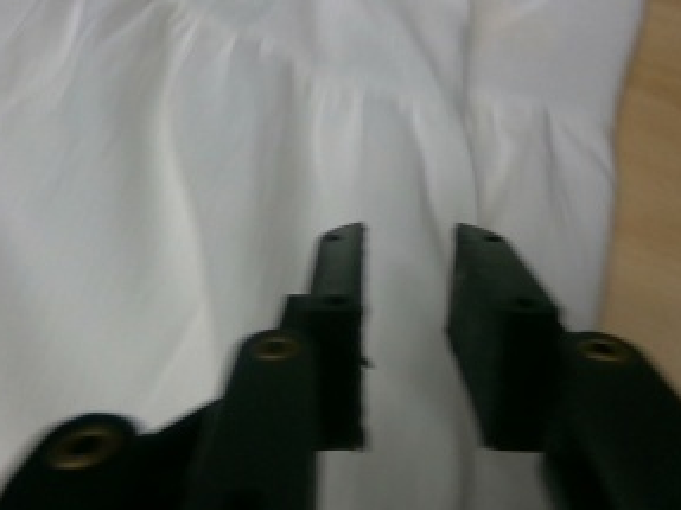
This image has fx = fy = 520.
front-most of the spot at 103,354, the cloth at 212,141 ... the spot at 103,354
the spot at 309,39 vs the spot at 487,309 nearer camera ... the spot at 487,309
measured distance the cloth at 212,141 to the spot at 494,134 ... 107 millimeters
